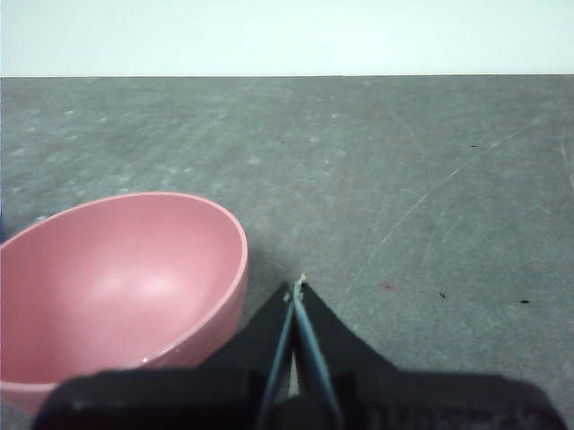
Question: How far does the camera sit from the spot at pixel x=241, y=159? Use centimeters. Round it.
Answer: 48 cm

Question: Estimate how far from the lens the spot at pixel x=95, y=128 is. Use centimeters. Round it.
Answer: 58 cm

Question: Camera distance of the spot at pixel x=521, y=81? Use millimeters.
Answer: 645 mm

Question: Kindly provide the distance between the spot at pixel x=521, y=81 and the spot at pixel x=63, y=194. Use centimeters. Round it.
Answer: 67 cm

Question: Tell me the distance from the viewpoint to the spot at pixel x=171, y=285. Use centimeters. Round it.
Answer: 29 cm

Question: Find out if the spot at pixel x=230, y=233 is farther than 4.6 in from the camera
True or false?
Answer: true

